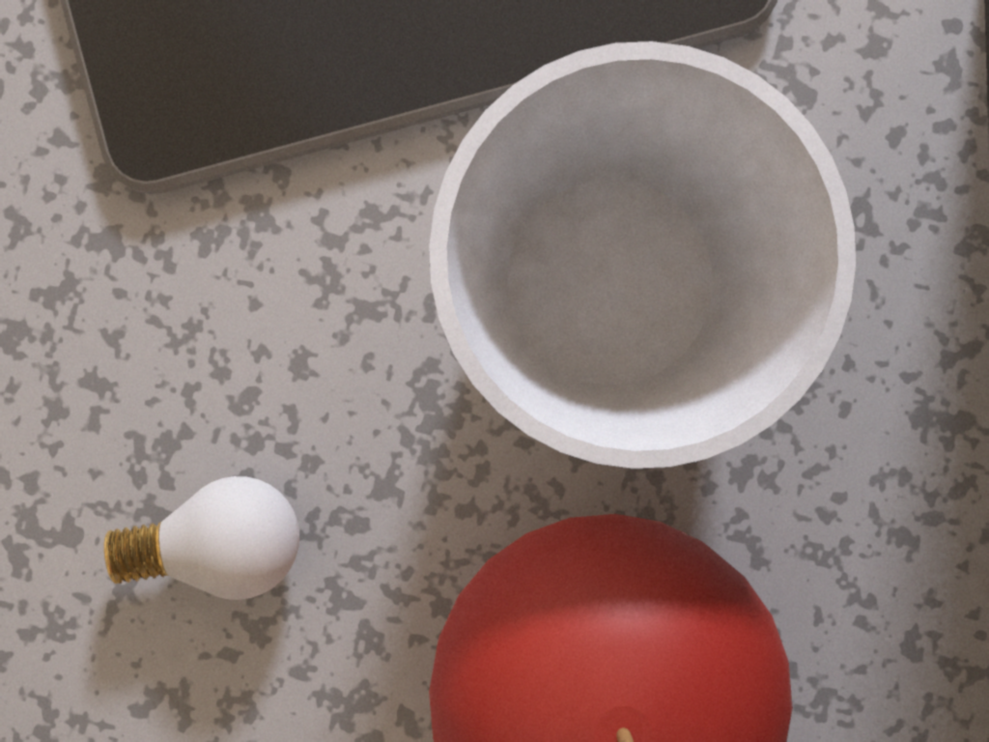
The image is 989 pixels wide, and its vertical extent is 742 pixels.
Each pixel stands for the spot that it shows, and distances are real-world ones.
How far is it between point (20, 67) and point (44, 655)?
5.16 inches

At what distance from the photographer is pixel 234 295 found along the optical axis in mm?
328

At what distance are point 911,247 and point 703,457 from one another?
0.104 m

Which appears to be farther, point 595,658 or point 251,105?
point 251,105

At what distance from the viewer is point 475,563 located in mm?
328

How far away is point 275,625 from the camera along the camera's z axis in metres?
0.328

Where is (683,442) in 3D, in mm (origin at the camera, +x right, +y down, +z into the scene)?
(33, 12, 255)

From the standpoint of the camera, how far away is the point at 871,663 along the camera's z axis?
0.328 metres

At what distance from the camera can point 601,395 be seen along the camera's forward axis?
0.308 m

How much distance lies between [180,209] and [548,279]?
8.3 cm

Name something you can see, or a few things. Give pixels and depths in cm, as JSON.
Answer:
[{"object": "cup", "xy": [642, 254], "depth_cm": 32.4}]

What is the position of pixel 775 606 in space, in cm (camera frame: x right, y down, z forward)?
(6.2, 5.2, 32.8)

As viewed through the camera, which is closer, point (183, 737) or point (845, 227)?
point (845, 227)

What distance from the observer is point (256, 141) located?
1.050 feet

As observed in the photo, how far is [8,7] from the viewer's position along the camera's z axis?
0.328m

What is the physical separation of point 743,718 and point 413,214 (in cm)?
13.1

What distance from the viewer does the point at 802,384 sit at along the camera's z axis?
0.252 meters

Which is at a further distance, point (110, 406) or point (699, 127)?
point (110, 406)
